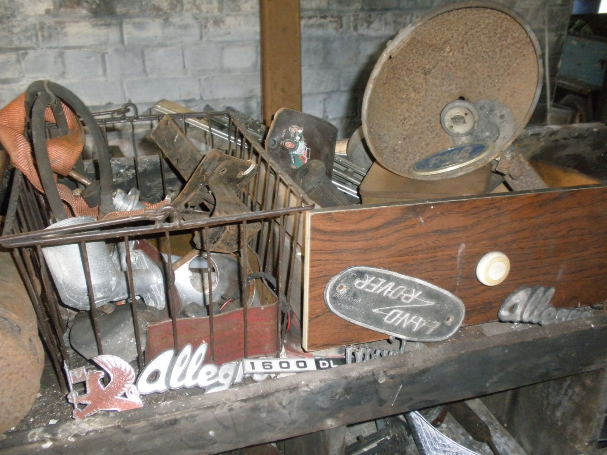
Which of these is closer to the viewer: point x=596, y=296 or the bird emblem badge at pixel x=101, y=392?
The bird emblem badge at pixel x=101, y=392
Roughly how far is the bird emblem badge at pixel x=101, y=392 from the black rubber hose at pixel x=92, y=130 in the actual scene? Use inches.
About 10.6 in
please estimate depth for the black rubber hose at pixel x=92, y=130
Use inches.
About 28.5 in
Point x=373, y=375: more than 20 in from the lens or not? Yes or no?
Yes
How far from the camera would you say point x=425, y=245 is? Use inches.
About 26.5 in
